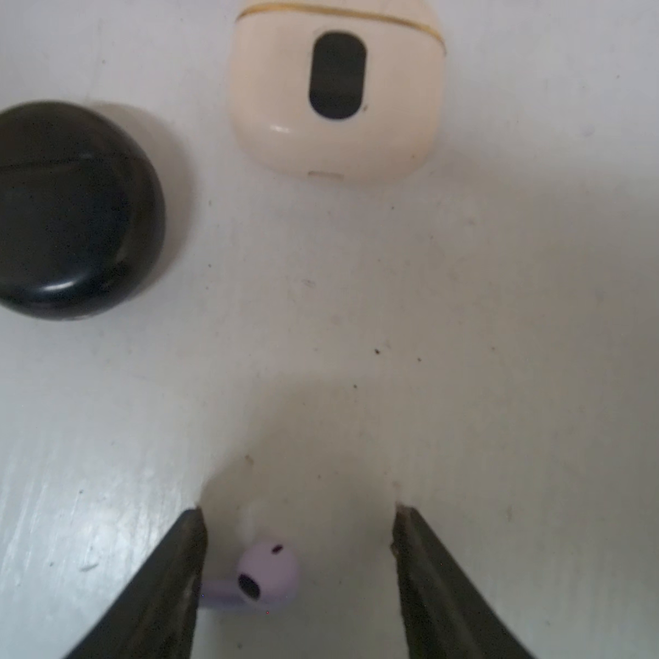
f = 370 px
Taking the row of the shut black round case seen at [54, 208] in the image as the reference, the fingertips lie below it.
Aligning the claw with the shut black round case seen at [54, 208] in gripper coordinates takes 55 millimeters to the left and 71 millimeters up.
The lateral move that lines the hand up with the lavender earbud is 7 millimeters to the left.
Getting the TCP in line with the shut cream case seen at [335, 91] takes 9 millimeters to the right and 93 millimeters up.
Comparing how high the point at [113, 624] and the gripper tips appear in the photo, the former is lower.
